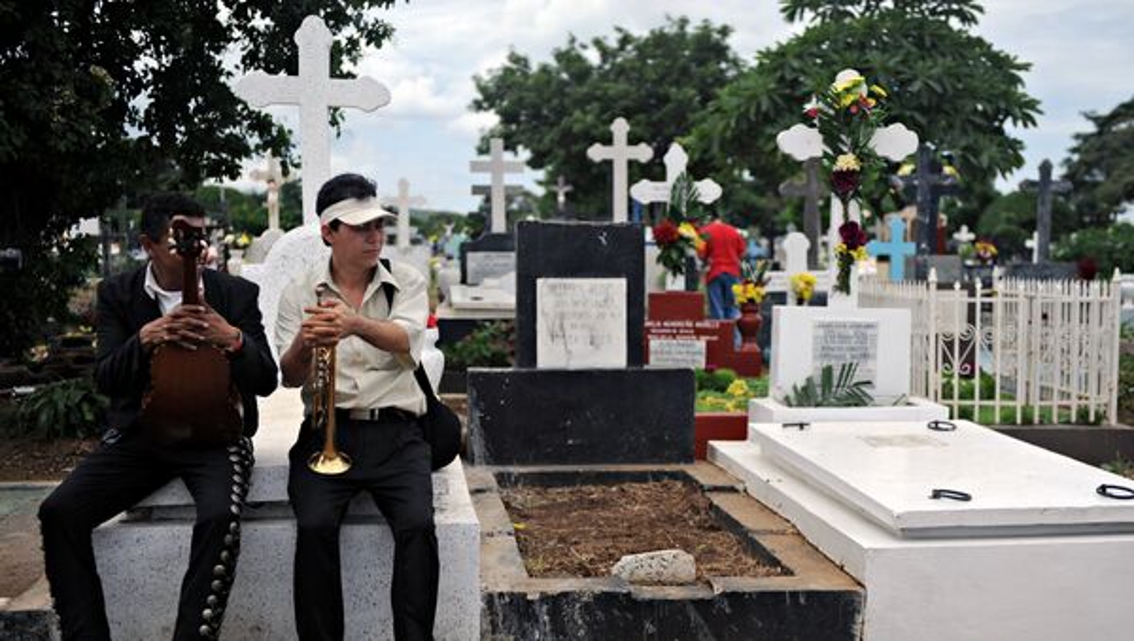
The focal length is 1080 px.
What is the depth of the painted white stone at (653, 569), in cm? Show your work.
Edges: (611, 567), (697, 567)
Physical size ~ 33.4 cm
Size in the image = 697 - 611 = 86 px
Depth = focal length * physical size / size in the image = 1080 * 33.4 / 86 = 419.4 cm
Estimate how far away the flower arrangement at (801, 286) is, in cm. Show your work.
Edges: (803, 271), (803, 305)
Physical size ~ 27.6 cm
Size in the image = 305 - 271 = 34 px
Depth = focal length * physical size / size in the image = 1080 * 27.6 / 34 = 876.7 cm
